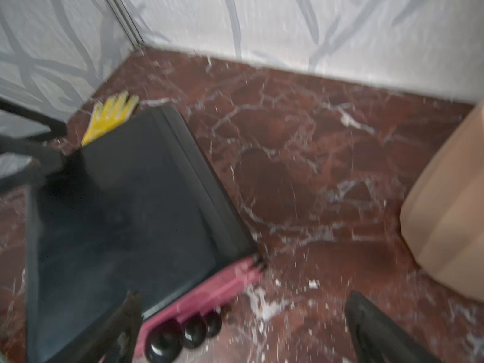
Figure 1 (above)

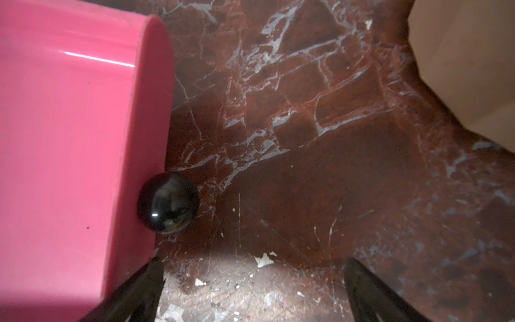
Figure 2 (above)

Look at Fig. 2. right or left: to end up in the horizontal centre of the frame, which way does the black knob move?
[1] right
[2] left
[1]

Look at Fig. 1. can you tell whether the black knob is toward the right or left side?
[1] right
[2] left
[2]

